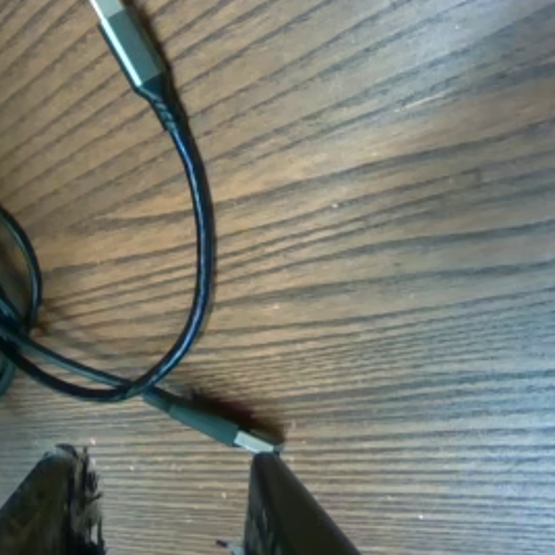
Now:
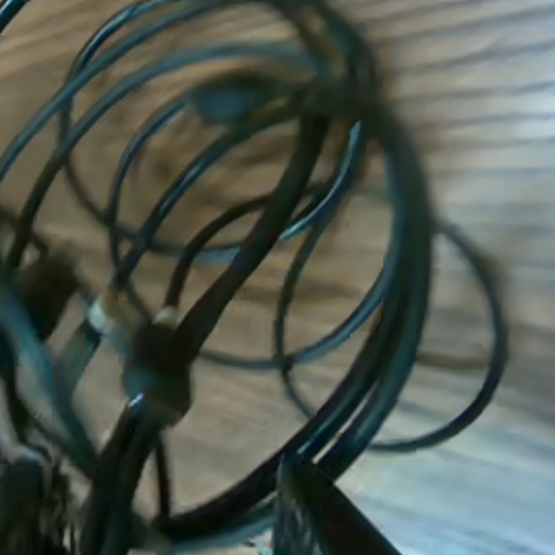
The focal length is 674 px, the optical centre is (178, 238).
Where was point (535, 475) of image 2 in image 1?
[450, 301]
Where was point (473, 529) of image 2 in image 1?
[423, 378]
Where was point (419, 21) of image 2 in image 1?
out of view
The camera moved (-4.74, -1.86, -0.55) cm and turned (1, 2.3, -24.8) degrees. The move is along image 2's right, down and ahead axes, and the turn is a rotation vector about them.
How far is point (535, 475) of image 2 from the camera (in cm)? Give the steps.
In image 1: (450, 301)
Lens distortion: small
With the camera's turn undone = (450, 301) rotated by (-1, -2.3, 24.8) degrees = (368, 413)
Parallax in x = 368 − 535 = -167 px
Pixels from centre = 368 − 178 = 190 px
Depth = (focal length × move right − pixels from centre × move ahead) / parallax = (674 × (-4.74) − 190 × (-0.55)) / (-167) = (-3194.76 − (-104.5)) / (-167) = -3090.26 / (-167) = 18.5 cm
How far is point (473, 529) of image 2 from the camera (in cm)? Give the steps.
In image 1: (423, 378)
Lens distortion: small
With the camera's turn undone = (423, 378) rotated by (-1, -2.3, 24.8) degrees = (312, 472)
Parallax in x = 312 − 473 = -161 px
Pixels from centre = 312 − 178 = 134 px
Depth = (focal length × move right − pixels from centre × move ahead) / parallax = (674 × (-4.74) − 134 × (-0.55)) / (-161) = (-3194.76 − (-73.7)) / (-161) = -3121.06 / (-161) = 19.4 cm
